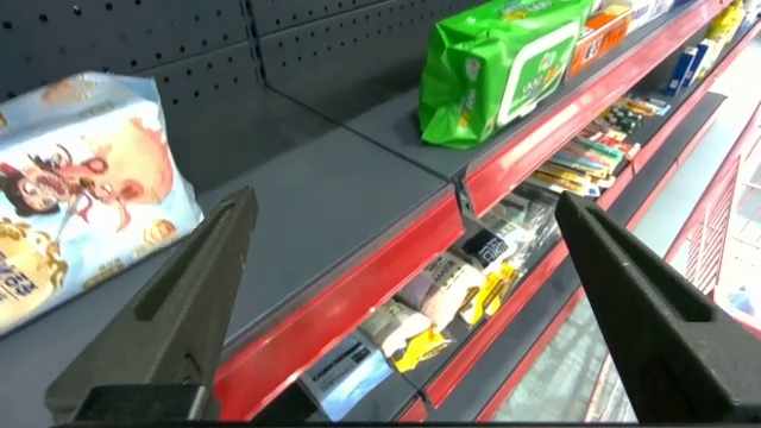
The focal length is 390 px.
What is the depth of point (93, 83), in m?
0.253
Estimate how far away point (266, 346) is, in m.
0.241
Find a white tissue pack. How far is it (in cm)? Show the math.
Pixel: (71, 189)
Opposite edges: (34, 91), (103, 278)
Size in the image = √((103 − 34)² + (278 − 91)²) = 199 px
True size ≈ 12.6 cm
Distance = focal length × true size / size in the image = 390 × 12.6 / 199 = 24.7 cm
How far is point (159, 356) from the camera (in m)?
0.071
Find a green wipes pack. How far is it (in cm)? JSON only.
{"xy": [505, 60], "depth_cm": 30.9}
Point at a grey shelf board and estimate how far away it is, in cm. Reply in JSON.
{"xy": [322, 203], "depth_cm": 32.1}
